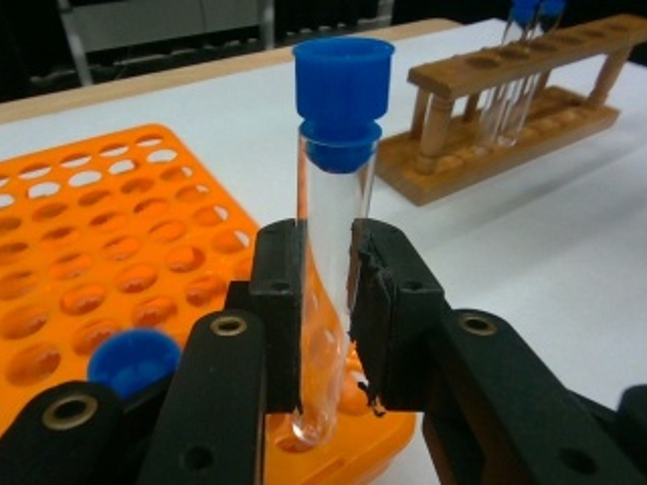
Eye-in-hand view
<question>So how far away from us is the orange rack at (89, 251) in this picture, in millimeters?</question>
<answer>191 millimeters</answer>
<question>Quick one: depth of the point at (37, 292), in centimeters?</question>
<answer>17.1 centimeters</answer>
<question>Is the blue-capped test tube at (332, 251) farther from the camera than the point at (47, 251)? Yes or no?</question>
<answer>no</answer>
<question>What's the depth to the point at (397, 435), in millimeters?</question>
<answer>143 millimeters</answer>
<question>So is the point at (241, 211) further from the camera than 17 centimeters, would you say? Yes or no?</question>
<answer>yes</answer>
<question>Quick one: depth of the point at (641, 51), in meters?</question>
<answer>0.907 meters</answer>
